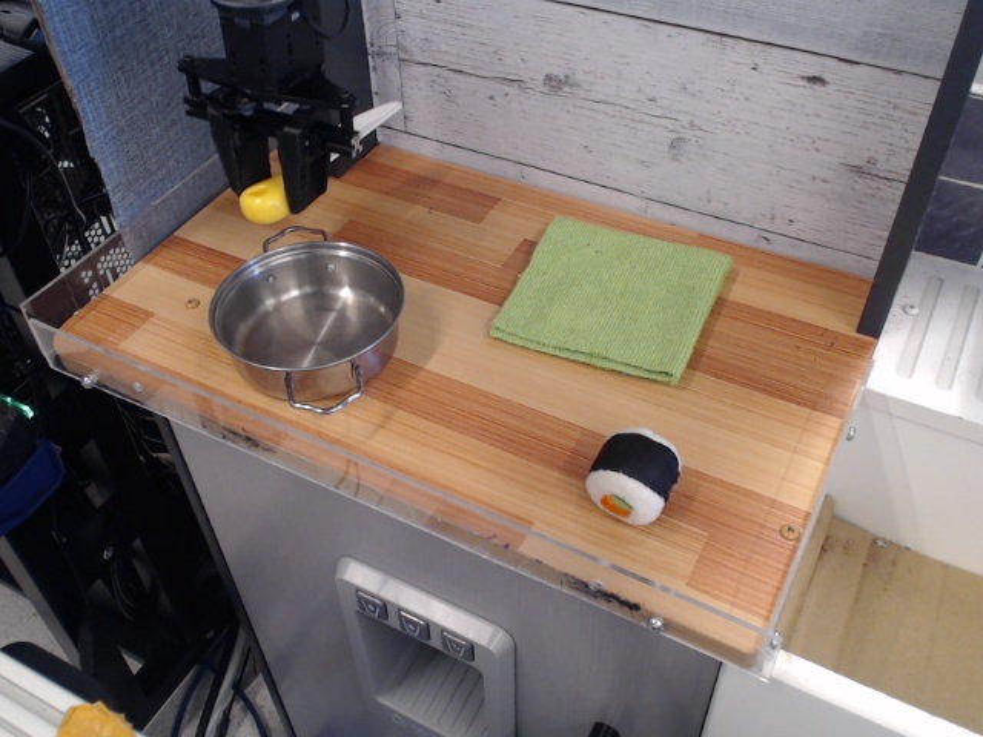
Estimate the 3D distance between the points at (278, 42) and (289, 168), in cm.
6.2
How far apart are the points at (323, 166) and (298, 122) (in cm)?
3.7
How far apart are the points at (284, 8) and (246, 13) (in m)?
0.02
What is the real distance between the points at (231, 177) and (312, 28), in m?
0.09
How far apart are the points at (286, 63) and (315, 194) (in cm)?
7.4
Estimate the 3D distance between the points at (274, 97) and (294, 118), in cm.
2.1
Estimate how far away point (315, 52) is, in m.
0.47
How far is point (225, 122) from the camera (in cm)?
47.5
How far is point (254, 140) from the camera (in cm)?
50.0
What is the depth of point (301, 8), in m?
0.45
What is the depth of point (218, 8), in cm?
42.6
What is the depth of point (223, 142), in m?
0.48
